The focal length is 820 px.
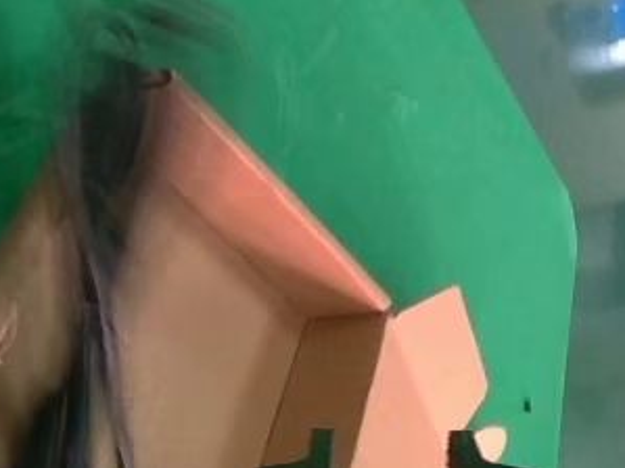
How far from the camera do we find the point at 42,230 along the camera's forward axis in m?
0.319

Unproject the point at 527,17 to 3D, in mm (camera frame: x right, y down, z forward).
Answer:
(877, -880, 3223)

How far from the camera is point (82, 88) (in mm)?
353

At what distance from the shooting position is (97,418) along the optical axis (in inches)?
13.25

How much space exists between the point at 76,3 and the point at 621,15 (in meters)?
4.513

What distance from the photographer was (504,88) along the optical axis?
28.46 inches

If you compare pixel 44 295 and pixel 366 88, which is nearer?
pixel 44 295

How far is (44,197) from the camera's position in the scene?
0.322 meters

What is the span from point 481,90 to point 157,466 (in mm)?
440

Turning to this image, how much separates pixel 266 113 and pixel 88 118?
130mm

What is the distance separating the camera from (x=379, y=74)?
1.811 feet

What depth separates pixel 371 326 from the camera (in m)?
0.427

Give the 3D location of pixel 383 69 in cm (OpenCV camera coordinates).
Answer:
(4.9, -11.3, 55.7)

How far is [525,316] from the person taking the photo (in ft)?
2.270

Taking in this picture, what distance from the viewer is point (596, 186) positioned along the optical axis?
141.15 inches

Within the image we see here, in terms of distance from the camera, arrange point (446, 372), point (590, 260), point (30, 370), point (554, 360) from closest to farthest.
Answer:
1. point (30, 370)
2. point (446, 372)
3. point (554, 360)
4. point (590, 260)

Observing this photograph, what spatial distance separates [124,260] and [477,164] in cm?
37.3

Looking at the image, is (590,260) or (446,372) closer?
(446,372)

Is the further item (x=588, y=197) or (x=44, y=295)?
(x=588, y=197)

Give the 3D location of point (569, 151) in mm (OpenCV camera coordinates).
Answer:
(1093, -350, 3394)

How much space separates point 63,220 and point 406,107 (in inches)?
12.24

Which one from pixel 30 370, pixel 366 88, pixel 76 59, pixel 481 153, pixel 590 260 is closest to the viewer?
pixel 30 370

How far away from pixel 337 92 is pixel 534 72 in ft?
9.434
